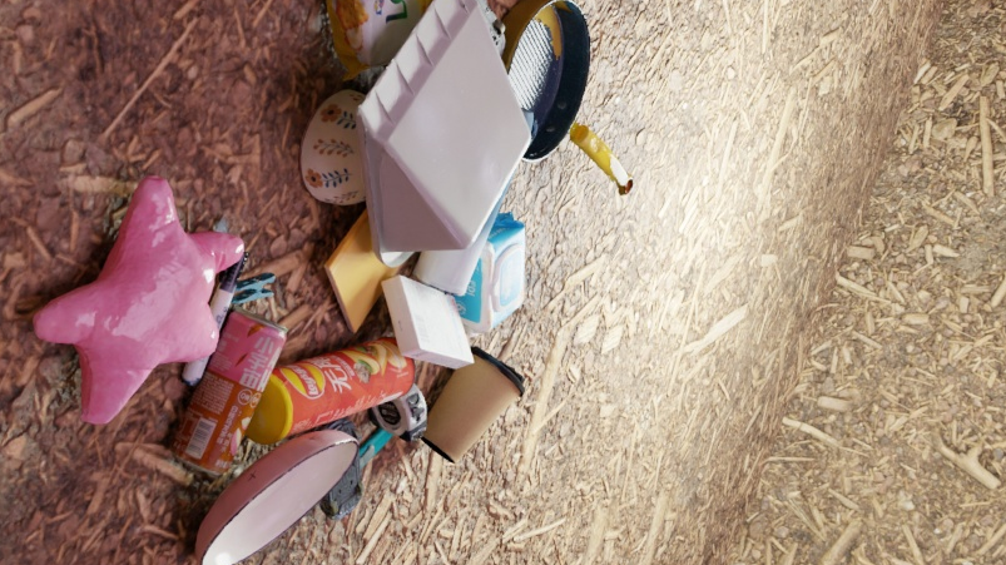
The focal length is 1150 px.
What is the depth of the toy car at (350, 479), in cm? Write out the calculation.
Edges: (346, 417), (339, 519)
Real size parallel to the image plane: about 11.2 cm
Size in pixels = sqrt((346 - 339)^2 + (519 - 417)^2) = 102 px
Distance from the camera = focal length * real size / size in pixels = 1150 * 11.2 / 102 = 126.3 cm
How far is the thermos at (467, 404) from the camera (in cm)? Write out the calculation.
Edges: (504, 362), (437, 452)
Real size parallel to the image plane: about 13.8 cm
Size in pixels = sqrt((504 - 437)^2 + (452 - 362)^2) = 112 px
Distance from the camera = focal length * real size / size in pixels = 1150 * 13.8 / 112 = 141.7 cm
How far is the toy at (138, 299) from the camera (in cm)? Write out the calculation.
Edges: (230, 234), (82, 421)
Real size parallel to the image plane: about 19.4 cm
Size in pixels = sqrt((230 - 82)^2 + (421 - 234)^2) = 238 px
Distance from the camera = focal length * real size / size in pixels = 1150 * 19.4 / 238 = 93.7 cm
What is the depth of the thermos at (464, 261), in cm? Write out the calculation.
Edges: (523, 112), (444, 293)
Real size parallel to the image plane: about 21.9 cm
Size in pixels = sqrt((523 - 444)^2 + (293 - 112)^2) = 197 px
Distance from the camera = focal length * real size / size in pixels = 1150 * 21.9 / 197 = 127.8 cm
